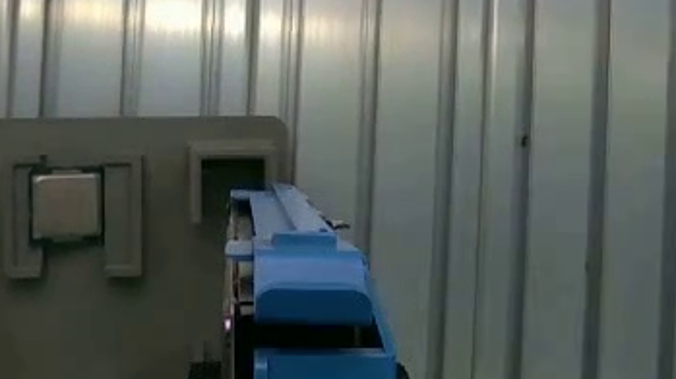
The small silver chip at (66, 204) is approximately 3.2 cm in width.
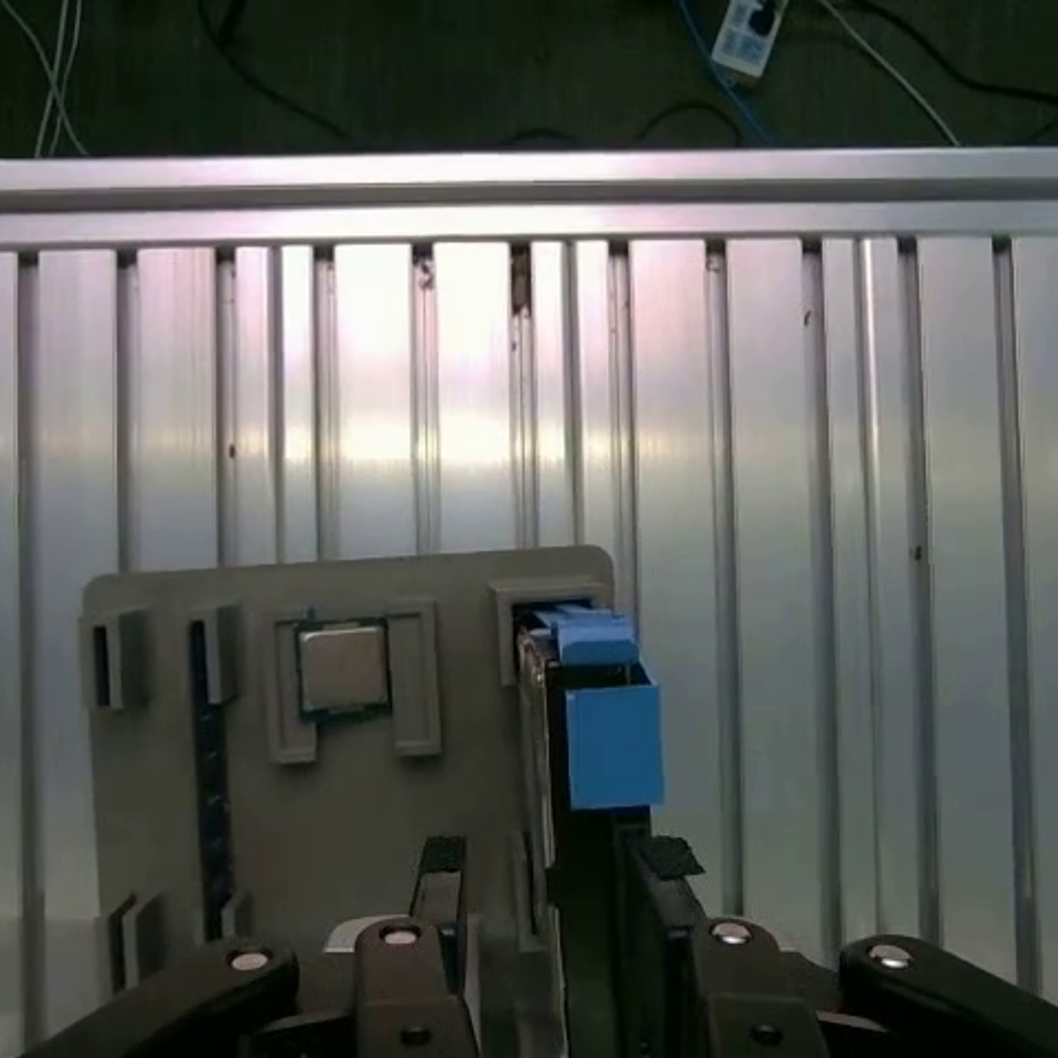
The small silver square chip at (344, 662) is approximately 3.3 cm in width.
